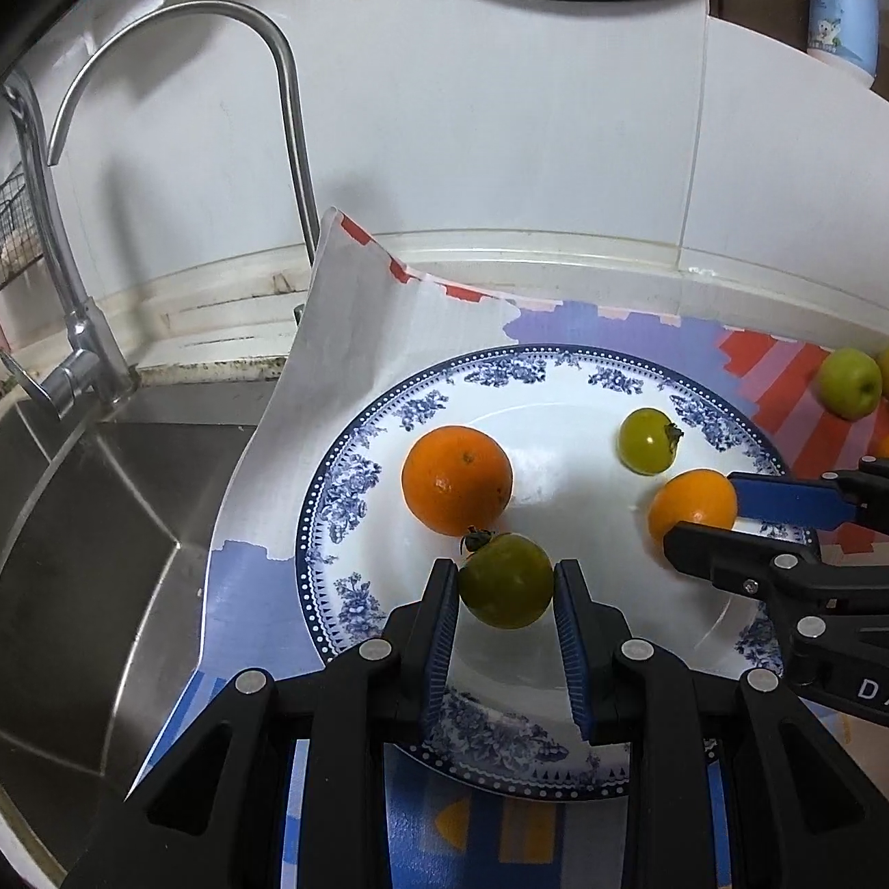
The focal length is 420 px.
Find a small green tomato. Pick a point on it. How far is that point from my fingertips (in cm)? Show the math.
Where the fingertips would meet: pixel (505, 574), depth ≈ 13.1 cm
Small green tomato: pixel (645, 442), depth ≈ 17.0 cm
Forward = object depth − fingertip depth = 17.0 − 13.1 = 3.9 cm
Right of the fingertips ≈ 5.9 cm
Down from the fingertips ≈ -4.4 cm
Total distance = √(forward² + right² + down²) = √(3.9² + 5.9² + (-4.4)²) = 8.3 cm
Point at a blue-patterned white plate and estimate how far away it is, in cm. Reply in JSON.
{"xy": [347, 479], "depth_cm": 17.0}
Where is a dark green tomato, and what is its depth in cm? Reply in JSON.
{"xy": [505, 592], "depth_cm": 11.2}
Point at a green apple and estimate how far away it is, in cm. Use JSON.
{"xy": [851, 383], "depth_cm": 20.0}
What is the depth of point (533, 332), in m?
0.267
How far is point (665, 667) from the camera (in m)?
0.070
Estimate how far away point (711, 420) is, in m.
0.198
